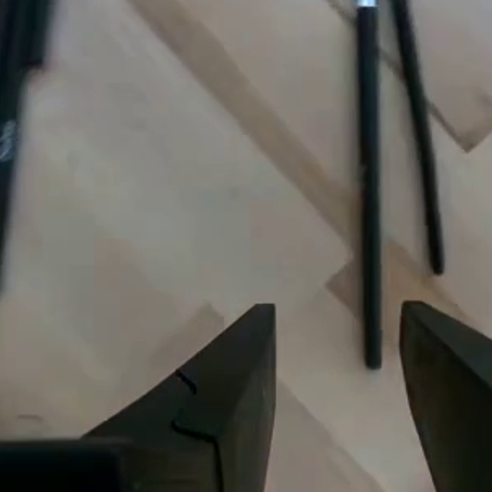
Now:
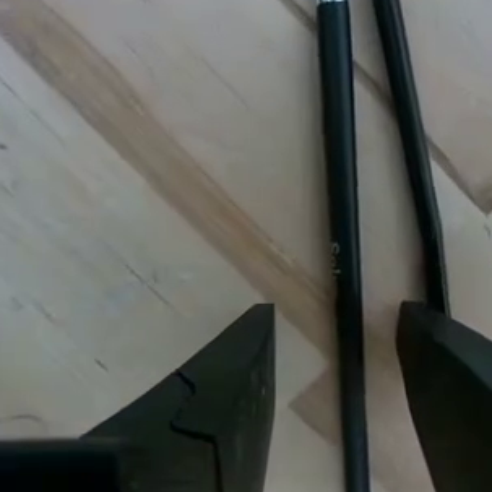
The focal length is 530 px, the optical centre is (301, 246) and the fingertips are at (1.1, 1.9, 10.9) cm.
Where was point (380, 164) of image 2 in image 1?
[394, 116]
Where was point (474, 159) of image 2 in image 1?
[457, 115]
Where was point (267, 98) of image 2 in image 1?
[319, 67]
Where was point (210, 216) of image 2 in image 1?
[278, 147]
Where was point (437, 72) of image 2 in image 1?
[434, 56]
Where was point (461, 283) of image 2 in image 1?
[448, 201]
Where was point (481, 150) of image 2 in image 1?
[462, 108]
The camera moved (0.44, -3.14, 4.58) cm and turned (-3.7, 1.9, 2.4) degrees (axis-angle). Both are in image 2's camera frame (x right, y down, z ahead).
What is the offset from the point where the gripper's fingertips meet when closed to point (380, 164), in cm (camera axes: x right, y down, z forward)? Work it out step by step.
In image 1: (394, 116)
Lens distortion: small
Corrected for the turn = (394, 116) rotated by (3.7, -1.9, -2.4) degrees = (371, 76)
Shift in y = 76 - 164 = -88 px
Pixels from centre = 76 - 246 = -170 px
Depth = (focal length * move down - pixels from centre * move ahead) / shift = (530 * (-3.14) - (-170) * 4.58) / (-88) = (-1664.2 - (-778.6)) / (-88) = -885.6 / (-88) = 10.1 cm
Right of the camera = (x - centre x) * depth / focal length = (380 - 301) * 10.1 / 530 = 1.5 cm
Down from the camera = (y - centre y) * depth / focal length = (164 - 246) * 10.1 / 530 = -1.6 cm
From the fingertips = (right, down, depth) - fingertips = (1.5, -1.6, 10.1) - (1.1, 1.9, 10.9) = (0.4, -3.5, -0.8) cm
Would closing now pinch that exact spot? no
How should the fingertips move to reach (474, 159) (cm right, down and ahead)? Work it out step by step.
In image 1: (457, 115)
Lens distortion: small
Corrected for the turn = (457, 115) rotated by (3.7, -1.9, -2.4) degrees = (434, 73)
Shift in y = 73 - 159 = -86 px
Pixels from centre = 73 - 246 = -173 px
Depth = (focal length * move down - pixels from centre * move ahead) / shift = (530 * (-3.14) - (-173) * 4.58) / (-86) = (-1664.2 - (-792.34)) / (-86) = -871.86 / (-86) = 10.1 cm
Right of the camera = (x - centre x) * depth / focal length = (474 - 301) * 10.1 / 530 = 3.3 cm
Down from the camera = (y - centre y) * depth / focal length = (159 - 246) * 10.1 / 530 = -1.7 cm
From the fingertips = (right, down, depth) - fingertips = (3.3, -1.7, 10.1) - (1.1, 1.9, 10.9) = (2.2, -3.6, -0.8) cm
Would closing now pinch that exact spot? no
